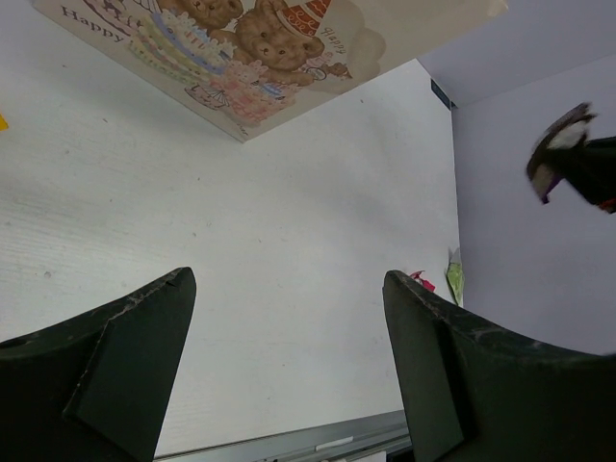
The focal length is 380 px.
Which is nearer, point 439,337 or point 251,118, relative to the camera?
point 439,337

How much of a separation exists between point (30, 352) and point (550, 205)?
0.929m

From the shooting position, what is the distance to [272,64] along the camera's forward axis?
0.288 meters

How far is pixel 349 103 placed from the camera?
1.934ft

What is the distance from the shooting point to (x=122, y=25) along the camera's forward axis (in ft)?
0.925

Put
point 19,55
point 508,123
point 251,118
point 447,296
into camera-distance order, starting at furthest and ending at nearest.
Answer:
1. point 508,123
2. point 447,296
3. point 251,118
4. point 19,55

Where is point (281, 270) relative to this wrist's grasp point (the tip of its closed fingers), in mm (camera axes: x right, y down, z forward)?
(-16, 25, 282)

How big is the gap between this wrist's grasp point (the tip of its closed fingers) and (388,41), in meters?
0.193

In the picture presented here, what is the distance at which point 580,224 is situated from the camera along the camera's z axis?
0.748m

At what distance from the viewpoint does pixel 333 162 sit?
1.752 feet

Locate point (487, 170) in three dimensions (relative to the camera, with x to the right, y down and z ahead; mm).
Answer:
(445, -152, 894)

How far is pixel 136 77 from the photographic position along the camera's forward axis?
33.5cm

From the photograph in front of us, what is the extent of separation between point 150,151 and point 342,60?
182mm

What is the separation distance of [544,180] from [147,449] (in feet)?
1.642

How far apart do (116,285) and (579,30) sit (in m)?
0.917

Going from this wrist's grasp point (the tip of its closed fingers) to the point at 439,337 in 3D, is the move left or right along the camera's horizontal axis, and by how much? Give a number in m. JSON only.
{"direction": "right", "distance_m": 0.038}

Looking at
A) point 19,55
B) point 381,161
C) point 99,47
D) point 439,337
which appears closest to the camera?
point 439,337

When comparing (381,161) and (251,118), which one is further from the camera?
(381,161)

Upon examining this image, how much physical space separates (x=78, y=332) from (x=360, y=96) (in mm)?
605

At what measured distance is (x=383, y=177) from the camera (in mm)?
633

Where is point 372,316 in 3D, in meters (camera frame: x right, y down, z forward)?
(0.106, 0.119, 0.552)

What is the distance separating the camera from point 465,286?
869 mm

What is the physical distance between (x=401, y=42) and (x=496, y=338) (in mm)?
235

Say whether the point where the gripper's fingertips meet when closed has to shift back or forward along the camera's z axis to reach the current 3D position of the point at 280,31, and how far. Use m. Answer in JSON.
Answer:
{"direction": "forward", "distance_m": 0.108}

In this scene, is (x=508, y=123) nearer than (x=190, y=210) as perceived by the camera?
No

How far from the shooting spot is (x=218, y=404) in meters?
0.348

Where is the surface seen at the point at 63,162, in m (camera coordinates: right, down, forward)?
(-0.179, -0.055, 0.282)
